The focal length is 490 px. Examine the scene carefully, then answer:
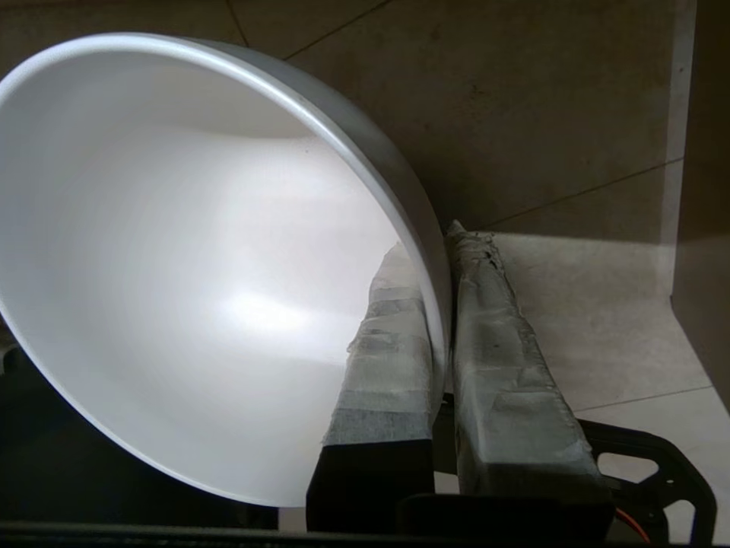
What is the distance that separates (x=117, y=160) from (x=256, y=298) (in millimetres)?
55

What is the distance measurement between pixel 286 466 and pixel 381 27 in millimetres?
617

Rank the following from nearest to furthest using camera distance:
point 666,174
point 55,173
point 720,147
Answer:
point 55,173
point 720,147
point 666,174

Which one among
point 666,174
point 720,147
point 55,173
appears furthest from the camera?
point 666,174

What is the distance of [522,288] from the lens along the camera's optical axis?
2.286 feet

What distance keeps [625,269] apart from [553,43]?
30.6 cm

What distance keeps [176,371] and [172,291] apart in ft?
0.079

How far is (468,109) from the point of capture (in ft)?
2.089

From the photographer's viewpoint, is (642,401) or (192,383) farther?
(642,401)

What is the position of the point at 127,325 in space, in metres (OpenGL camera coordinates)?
(-0.069, -0.015, -0.147)

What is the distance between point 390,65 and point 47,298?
59.2cm

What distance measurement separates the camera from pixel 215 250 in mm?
152

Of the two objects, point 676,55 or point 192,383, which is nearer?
point 192,383

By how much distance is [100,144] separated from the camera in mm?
125

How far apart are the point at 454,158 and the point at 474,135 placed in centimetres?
4.2

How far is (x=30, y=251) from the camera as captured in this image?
133 mm

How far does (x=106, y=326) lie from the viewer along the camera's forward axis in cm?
14.5

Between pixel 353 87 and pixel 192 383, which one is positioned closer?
pixel 192 383

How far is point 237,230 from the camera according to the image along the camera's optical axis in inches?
5.95

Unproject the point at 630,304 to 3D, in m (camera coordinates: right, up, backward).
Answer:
(0.367, -0.042, -0.652)

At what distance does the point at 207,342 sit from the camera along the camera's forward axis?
155 mm

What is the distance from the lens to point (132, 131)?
0.410ft

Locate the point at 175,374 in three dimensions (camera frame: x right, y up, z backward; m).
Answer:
(-0.057, -0.030, -0.150)
